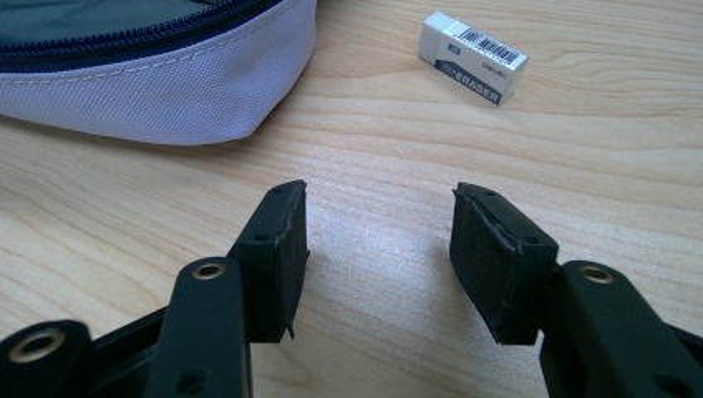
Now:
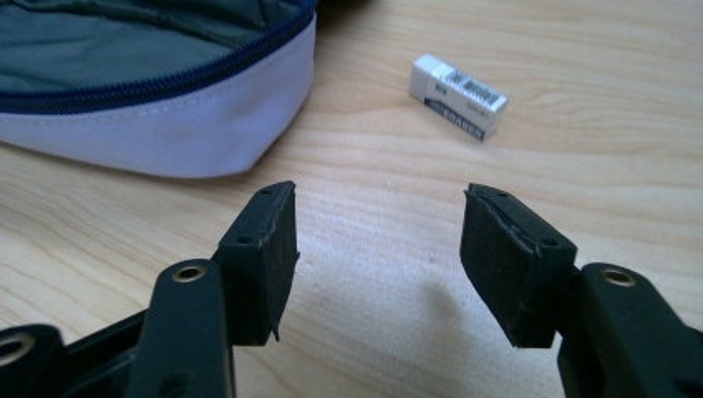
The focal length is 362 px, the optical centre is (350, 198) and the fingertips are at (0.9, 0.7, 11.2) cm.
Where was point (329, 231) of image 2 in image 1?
[337, 201]
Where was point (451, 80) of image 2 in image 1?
[466, 38]
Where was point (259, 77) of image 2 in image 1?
[259, 31]
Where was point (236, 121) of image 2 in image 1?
[234, 81]
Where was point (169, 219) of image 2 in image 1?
[165, 192]
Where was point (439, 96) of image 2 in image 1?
[451, 56]
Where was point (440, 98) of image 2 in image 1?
[452, 59]
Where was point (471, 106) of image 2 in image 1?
[487, 66]
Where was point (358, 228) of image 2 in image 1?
[368, 197]
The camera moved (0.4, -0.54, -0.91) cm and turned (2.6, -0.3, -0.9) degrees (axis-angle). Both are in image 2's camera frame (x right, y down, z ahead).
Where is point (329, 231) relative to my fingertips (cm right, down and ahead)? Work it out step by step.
In image 1: (337, 201)
Lens distortion: small
Without the rotation = (337, 201) rotated by (-2.6, 0.3, 0.9) degrees = (339, 217)
Disparity in y = 217 - 231 = -14 px
Pixels from centre = 217 - 198 = 19 px
Depth = (focal length × move down - pixels from centre × move ahead) / disparity = (362 × (-0.54) - 19 × (-0.91)) / (-14) = (-195.48 - (-17.29)) / (-14) = -178.19 / (-14) = 12.7 cm
Right of the camera = (x - centre x) × depth / focal length = (329 - 350) × 12.7 / 362 = -0.7 cm
Down from the camera = (y - centre y) × depth / focal length = (231 - 198) × 12.7 / 362 = 1.2 cm
From the fingertips = (right, down, depth) - fingertips = (-0.7, 1.2, 12.7) - (0.9, 0.7, 11.2) = (-1.6, 0.5, 1.5) cm
Would the fingertips close on that exact spot? maybe
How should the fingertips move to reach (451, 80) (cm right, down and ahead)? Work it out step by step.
In image 1: (466, 38)
Lens distortion: small
Without the rotation = (466, 38) rotated by (-2.6, 0.3, 0.9) degrees = (468, 59)
Disparity in y = 59 - 80 = -21 px
Pixels from centre = 59 - 198 = -139 px
Depth = (focal length × move down - pixels from centre × move ahead) / disparity = (362 × (-0.54) - (-139) × (-0.91)) / (-21) = (-195.48 - 126.49) / (-21) = -321.97 / (-21) = 15.3 cm
Right of the camera = (x - centre x) × depth / focal length = (451 - 350) × 15.3 / 362 = 4.3 cm
Down from the camera = (y - centre y) × depth / focal length = (80 - 198) × 15.3 / 362 = -5.0 cm
From the fingertips = (right, down, depth) - fingertips = (4.3, -5.0, 15.3) - (0.9, 0.7, 11.2) = (3.4, -5.7, 4.1) cm
Would the fingertips close on that exact spot? no
